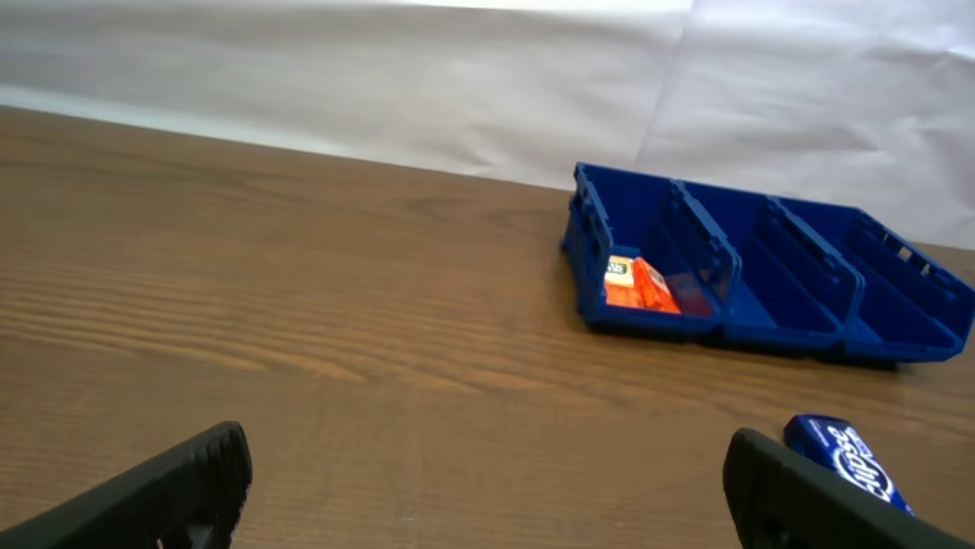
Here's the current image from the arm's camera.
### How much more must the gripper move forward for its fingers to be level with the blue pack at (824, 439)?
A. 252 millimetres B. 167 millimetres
B

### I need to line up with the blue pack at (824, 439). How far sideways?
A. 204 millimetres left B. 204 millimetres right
B

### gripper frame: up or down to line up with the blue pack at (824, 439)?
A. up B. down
B

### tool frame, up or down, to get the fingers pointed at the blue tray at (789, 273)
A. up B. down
B

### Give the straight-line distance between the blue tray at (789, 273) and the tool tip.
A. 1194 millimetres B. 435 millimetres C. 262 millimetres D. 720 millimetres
B

